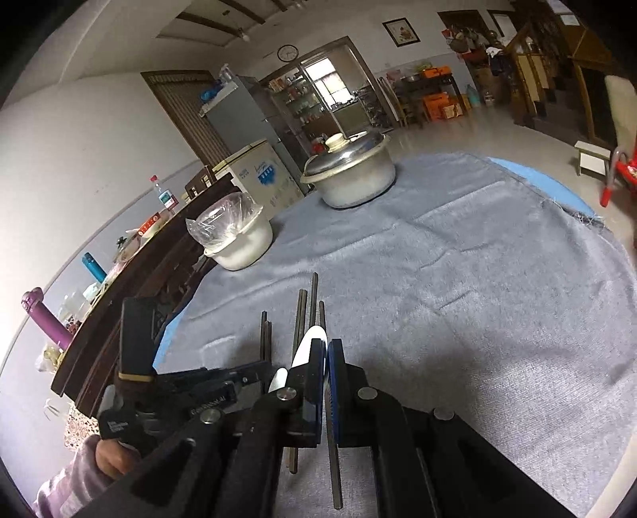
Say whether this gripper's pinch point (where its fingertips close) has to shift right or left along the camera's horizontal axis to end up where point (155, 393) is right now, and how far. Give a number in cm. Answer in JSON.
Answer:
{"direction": "left", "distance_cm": 11.9}

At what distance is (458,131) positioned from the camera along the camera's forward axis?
7.267ft

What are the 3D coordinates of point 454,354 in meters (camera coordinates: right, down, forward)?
(0.113, 0.062, 0.181)

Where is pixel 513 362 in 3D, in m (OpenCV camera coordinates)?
(0.152, 0.065, 0.143)

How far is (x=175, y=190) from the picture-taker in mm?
1772

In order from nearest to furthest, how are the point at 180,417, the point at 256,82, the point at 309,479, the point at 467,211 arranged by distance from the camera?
1. the point at 180,417
2. the point at 309,479
3. the point at 467,211
4. the point at 256,82

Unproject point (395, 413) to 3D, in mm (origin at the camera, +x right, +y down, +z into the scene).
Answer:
(23, 42, 67)

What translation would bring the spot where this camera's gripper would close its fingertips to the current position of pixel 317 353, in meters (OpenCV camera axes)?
(-0.003, -0.004, -0.024)

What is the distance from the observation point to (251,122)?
2.343m

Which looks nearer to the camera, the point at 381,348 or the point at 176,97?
the point at 381,348

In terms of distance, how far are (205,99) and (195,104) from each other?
0.812 feet

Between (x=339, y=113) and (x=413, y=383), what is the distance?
501.9 centimetres

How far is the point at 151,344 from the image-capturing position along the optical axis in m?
0.136

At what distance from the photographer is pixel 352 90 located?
3.506 m

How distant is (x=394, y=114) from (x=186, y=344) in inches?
181.12

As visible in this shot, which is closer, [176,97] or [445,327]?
[445,327]

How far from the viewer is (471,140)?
1876 mm

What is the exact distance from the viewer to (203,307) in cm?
50.7

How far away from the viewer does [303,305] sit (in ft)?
1.099

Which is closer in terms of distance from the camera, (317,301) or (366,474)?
(366,474)

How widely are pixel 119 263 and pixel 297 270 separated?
0.887 meters

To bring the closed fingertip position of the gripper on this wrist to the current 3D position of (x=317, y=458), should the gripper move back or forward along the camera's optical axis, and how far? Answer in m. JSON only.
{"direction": "forward", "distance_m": 0.042}

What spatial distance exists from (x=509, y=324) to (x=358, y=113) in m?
4.989

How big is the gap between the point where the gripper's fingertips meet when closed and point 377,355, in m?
0.112

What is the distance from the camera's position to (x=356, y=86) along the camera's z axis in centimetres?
344.1

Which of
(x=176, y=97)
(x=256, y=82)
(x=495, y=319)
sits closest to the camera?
(x=495, y=319)

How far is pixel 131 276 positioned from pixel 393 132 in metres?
4.177
